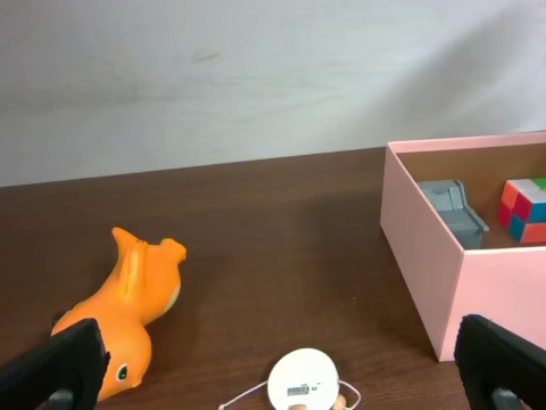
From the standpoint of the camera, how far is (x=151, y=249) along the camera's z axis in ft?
1.021

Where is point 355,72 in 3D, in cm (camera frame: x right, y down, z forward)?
(12.8, -20.6, 56.8)

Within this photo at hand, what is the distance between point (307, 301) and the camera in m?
0.335

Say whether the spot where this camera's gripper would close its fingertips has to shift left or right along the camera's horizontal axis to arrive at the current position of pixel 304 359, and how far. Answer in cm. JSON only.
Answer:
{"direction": "right", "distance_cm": 2.0}

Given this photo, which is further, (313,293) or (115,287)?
(313,293)

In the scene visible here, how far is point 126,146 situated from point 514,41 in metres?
0.636

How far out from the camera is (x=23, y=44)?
51.8cm

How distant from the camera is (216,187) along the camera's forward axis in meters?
0.546

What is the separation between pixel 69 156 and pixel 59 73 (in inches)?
5.03

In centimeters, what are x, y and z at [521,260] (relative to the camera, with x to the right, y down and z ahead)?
(15.0, 3.3, 21.6)

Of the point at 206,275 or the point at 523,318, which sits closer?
the point at 523,318

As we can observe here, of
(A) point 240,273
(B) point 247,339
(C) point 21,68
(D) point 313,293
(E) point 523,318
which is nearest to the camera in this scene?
(E) point 523,318

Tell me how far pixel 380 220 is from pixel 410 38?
1.008 feet

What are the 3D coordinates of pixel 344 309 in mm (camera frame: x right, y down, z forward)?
(63, 92, 323)

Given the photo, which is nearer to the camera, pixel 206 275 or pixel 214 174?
pixel 206 275

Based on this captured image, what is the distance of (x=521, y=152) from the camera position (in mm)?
376

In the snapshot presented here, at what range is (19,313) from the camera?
0.352 metres

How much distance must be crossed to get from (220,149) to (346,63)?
9.48 inches

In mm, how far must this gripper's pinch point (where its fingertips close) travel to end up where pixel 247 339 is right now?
223

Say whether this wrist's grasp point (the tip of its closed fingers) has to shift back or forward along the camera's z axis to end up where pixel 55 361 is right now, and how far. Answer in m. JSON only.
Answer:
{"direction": "back", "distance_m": 0.019}

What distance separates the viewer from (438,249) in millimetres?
258

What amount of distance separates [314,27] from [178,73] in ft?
0.693

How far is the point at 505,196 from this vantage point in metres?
0.396

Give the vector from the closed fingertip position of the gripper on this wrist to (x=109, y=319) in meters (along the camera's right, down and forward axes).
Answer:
(-0.115, 0.045, 0.163)

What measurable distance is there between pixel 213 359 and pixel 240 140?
389 mm

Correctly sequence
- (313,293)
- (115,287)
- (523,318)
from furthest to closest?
1. (313,293)
2. (115,287)
3. (523,318)

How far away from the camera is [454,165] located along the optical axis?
0.382 m
